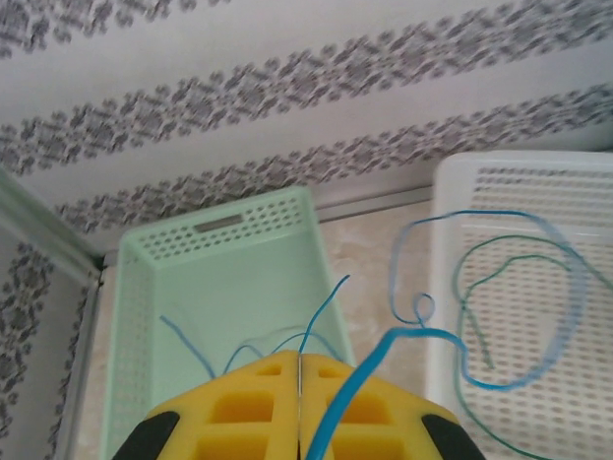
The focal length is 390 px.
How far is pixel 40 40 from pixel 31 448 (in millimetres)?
455

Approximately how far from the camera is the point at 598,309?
1.415ft

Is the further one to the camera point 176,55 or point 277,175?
point 277,175

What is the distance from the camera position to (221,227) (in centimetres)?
51.8

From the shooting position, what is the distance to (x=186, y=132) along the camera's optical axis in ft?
1.49

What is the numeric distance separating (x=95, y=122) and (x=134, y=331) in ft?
0.81

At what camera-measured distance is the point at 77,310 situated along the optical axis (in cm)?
57.5

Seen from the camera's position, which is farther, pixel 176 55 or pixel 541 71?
pixel 541 71

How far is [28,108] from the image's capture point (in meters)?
0.40

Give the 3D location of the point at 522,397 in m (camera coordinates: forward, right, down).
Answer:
(0.396, 0.221, 0.171)

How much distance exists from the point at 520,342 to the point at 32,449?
1.900ft

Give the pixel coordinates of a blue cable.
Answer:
(422, 331)

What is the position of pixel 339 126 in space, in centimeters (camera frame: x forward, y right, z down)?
(47.9, 4.1, -12.8)

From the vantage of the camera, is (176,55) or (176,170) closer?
(176,55)

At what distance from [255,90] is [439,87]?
0.21 m

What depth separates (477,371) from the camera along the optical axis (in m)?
0.41

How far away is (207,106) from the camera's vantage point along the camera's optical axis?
0.43 m

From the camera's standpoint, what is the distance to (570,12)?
401 millimetres
